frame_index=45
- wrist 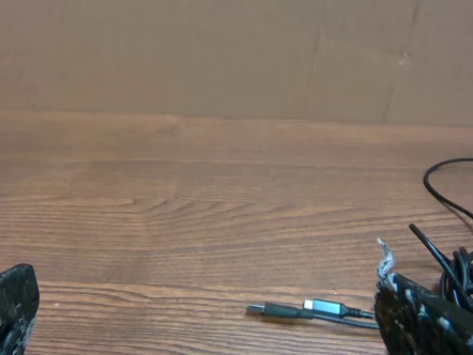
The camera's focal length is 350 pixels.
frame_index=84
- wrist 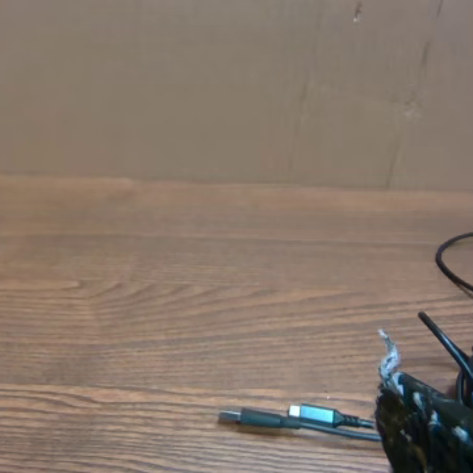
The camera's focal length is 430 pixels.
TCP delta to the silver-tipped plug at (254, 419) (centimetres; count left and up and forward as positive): [-5.1, -15.4, 12.3]
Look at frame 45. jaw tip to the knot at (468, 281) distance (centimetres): 26.3
